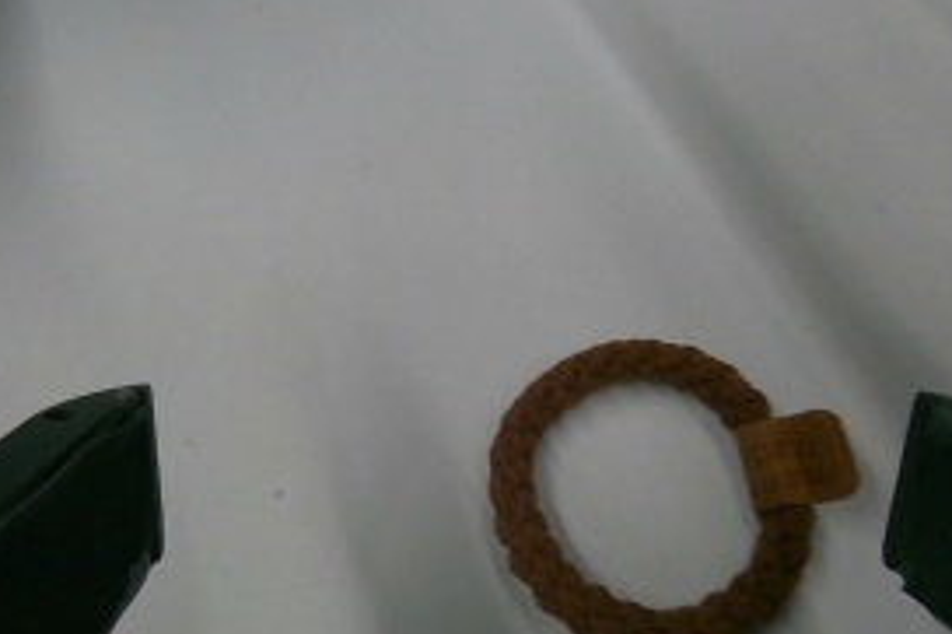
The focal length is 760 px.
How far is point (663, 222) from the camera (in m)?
0.15
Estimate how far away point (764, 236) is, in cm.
14.4
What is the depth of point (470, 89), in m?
0.17
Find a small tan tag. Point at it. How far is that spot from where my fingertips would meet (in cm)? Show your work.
Where the fingertips would meet: pixel (502, 412), depth ≈ 11.2 cm
Small tan tag: pixel (792, 450), depth ≈ 12.0 cm
Ahead = object depth - fingertip depth = 12.0 - 11.2 = 0.8 cm
Right of the fingertips ≈ 4.7 cm
Down from the fingertips ≈ 0.7 cm
Distance = sqrt(ahead^2 + right^2 + down^2) = sqrt(0.8^2 + 4.7^2 + 0.7^2) = 4.8 cm
